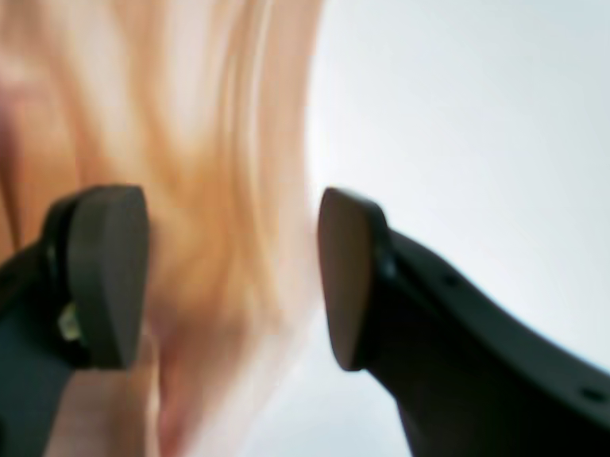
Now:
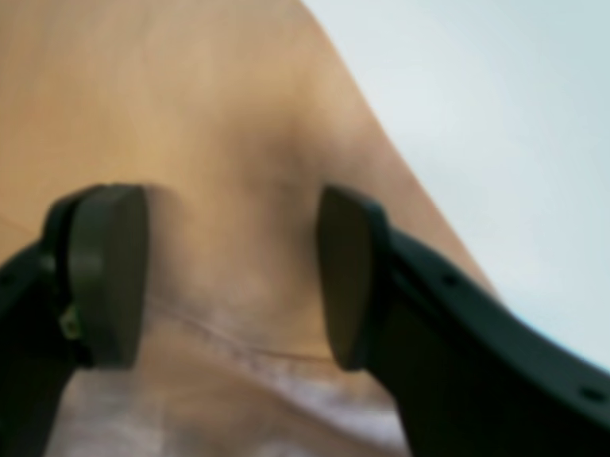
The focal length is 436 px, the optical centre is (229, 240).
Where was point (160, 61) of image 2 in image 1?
out of view
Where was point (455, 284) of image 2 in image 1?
on the gripper
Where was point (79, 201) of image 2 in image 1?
on the gripper
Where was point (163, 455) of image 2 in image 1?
out of view
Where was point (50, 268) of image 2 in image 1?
on the gripper
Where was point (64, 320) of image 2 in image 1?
on the gripper
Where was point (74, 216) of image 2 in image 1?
on the gripper
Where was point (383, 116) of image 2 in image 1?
out of view
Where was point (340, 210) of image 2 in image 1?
on the gripper
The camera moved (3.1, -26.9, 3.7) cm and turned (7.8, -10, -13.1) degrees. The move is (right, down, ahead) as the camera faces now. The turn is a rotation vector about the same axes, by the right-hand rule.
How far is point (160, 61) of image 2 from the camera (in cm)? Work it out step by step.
Same point in image 1: out of view, so can't triangulate
Depth ~ 13.8 cm
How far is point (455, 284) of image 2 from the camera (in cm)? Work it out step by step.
Same point in image 1: it moves with the camera, so can't triangulate
Depth ~ 7.6 cm
